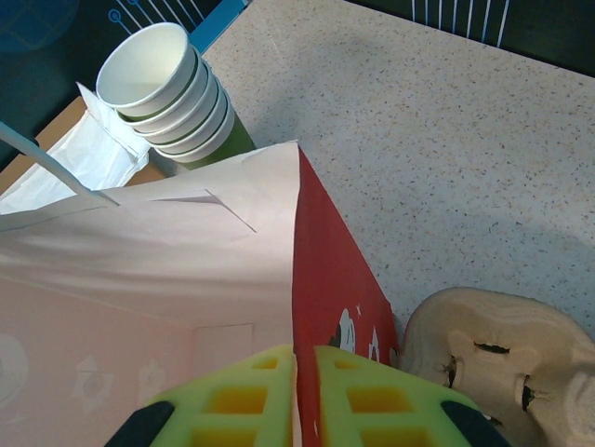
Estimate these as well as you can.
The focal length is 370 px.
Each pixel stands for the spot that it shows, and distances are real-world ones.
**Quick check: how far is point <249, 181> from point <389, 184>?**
approximately 284 millimeters

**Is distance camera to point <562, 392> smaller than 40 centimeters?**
yes

